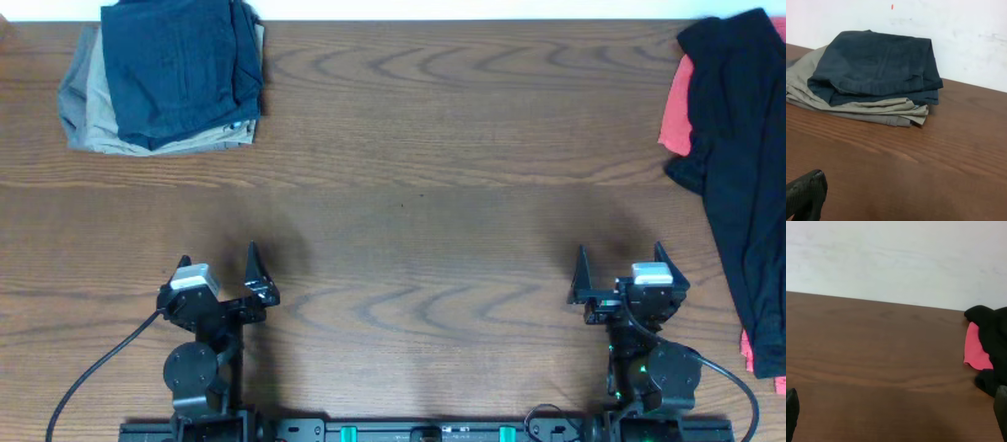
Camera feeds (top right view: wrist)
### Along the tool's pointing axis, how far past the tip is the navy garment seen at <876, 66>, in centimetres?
~35.6cm.

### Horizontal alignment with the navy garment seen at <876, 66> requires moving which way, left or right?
Left.

